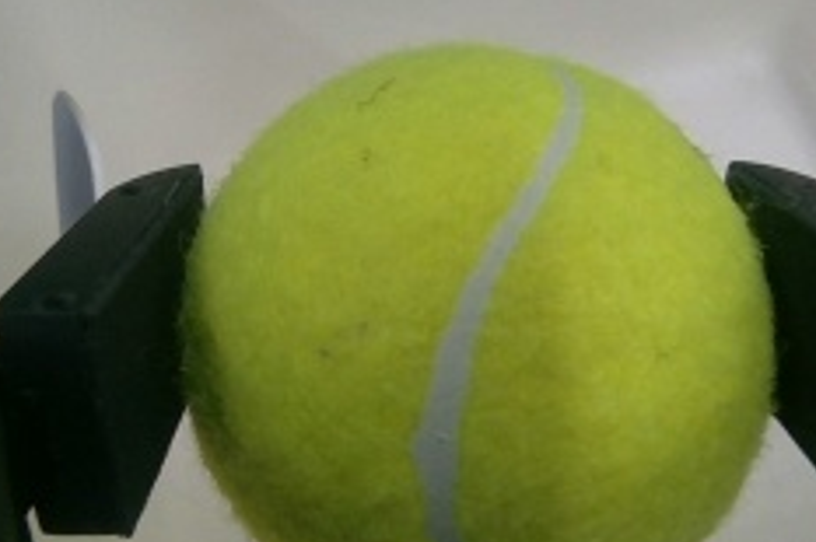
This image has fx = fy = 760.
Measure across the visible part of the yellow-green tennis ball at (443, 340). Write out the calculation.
Actual size ≈ 6.2 cm
Opposite edges: (190, 340), (768, 340)
Size in the image = 768 - 190 = 578 px
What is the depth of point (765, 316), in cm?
8.2
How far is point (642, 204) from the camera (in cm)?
7.4
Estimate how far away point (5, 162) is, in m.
0.134
